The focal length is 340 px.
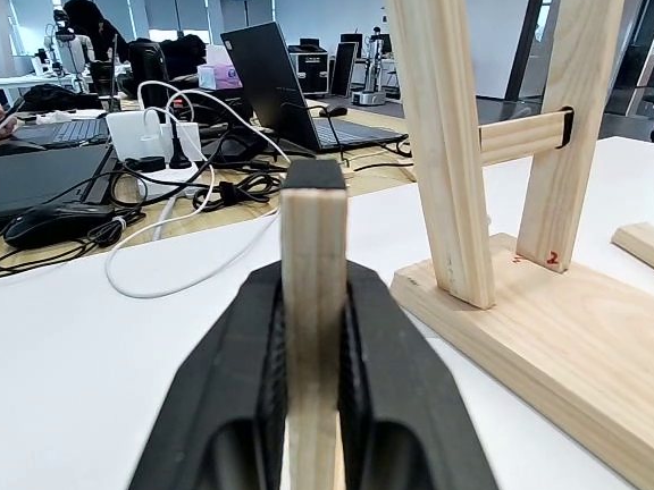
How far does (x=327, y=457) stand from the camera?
0.292 feet

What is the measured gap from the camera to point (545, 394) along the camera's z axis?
0.20 meters

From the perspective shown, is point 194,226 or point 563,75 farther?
point 194,226

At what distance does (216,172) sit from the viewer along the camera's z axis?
2.089 ft

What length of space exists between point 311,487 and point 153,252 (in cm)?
33.8

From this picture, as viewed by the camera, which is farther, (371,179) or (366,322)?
(371,179)

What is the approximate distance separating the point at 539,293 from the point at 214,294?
26.4 cm

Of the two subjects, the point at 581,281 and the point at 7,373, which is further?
the point at 581,281

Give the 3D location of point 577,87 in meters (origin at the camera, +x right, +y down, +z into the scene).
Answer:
(0.171, -0.107, 0.246)

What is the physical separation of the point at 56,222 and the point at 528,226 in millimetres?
490

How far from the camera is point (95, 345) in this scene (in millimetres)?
249

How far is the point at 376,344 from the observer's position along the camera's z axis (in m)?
0.06

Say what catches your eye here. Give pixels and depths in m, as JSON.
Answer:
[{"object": "short crossbar", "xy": [312, 224], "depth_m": 0.068}, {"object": "laptop", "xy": [293, 85], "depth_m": 0.678}]

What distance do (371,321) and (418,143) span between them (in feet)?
0.55

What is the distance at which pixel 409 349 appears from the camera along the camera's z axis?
0.205 feet

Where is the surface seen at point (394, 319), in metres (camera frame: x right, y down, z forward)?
(0.014, 0.015, 0.070)

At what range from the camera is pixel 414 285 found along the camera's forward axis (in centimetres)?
27.2

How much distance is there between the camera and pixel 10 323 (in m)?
0.27
